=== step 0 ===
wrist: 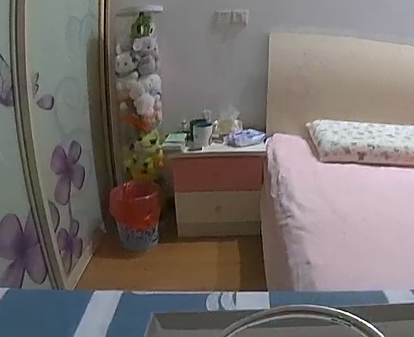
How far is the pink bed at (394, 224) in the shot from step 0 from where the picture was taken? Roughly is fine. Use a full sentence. The camera is separated from the pink bed at (394, 224) in the shot from step 0 by 1.1 metres.
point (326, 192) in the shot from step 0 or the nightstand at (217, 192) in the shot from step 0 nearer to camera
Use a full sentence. Between point (326, 192) in the shot from step 0 and the nightstand at (217, 192) in the shot from step 0, the lens is nearest to point (326, 192) in the shot from step 0.
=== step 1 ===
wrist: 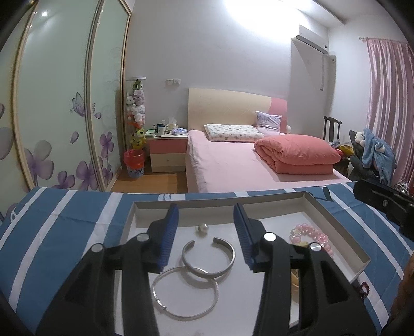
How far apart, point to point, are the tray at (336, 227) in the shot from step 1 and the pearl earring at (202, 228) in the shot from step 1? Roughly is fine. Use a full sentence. From the tray at (336, 227) in the shot from step 1 to the pearl earring at (202, 228) in the shot from step 1 it is 0.2 metres.
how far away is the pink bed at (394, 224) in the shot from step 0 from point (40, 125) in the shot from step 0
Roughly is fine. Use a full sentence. distance from point (40, 125) in the shot from step 0 to the pink bed at (394, 224) in the shot from step 0 is roughly 1.3 metres
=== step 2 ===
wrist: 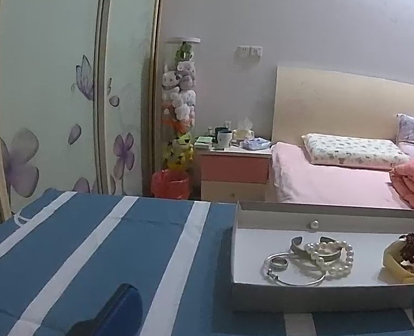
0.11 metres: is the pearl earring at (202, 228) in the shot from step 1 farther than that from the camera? yes
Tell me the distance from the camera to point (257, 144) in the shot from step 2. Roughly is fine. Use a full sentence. The camera sees point (257, 144) in the shot from step 2 at a depth of 2.1 metres.
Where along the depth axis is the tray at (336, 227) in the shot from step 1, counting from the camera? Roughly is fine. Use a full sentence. Measured from the camera, the tray at (336, 227) in the shot from step 1 is 0.2 metres away.
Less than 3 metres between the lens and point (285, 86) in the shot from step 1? yes
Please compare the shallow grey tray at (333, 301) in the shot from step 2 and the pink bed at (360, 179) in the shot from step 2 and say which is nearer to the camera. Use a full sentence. Comparing the shallow grey tray at (333, 301) in the shot from step 2 with the pink bed at (360, 179) in the shot from step 2, the nearer to the camera is the shallow grey tray.
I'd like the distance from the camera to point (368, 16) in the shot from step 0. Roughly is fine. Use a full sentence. Seen from the camera, point (368, 16) in the shot from step 0 lies at a depth of 1.9 metres.
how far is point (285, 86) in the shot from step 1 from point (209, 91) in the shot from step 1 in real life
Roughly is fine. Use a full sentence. Point (285, 86) in the shot from step 1 lies at a distance from point (209, 91) in the shot from step 1 of about 1.2 metres.
